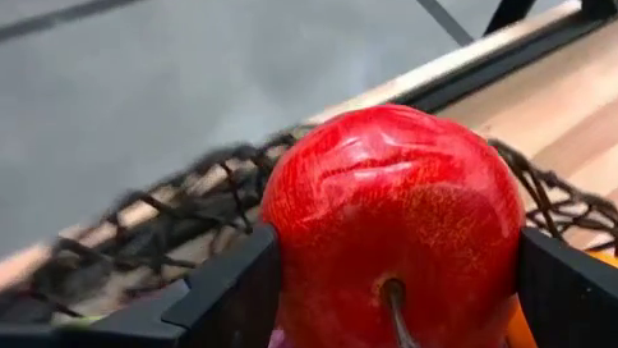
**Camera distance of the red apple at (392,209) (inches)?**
3.6 inches.

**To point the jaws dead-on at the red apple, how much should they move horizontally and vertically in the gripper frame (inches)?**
Left 0.2 inches and up 0.7 inches.

